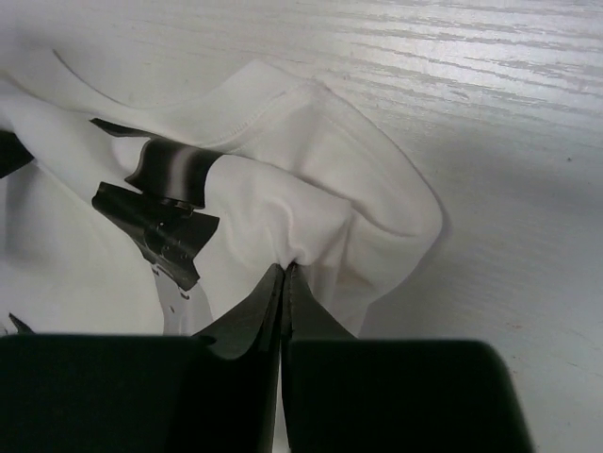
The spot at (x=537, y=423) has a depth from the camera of 15.5 cm.
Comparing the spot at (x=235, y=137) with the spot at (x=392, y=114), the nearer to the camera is the spot at (x=392, y=114).
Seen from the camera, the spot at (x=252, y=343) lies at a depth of 7.1 cm.
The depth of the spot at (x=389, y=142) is 14.8 cm.
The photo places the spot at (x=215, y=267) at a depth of 15.8 cm.
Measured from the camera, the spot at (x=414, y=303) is 16.3 cm away.
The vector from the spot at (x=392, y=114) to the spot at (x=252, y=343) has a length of 11.0 cm.
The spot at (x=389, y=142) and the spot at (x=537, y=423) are 13.4 cm apart.
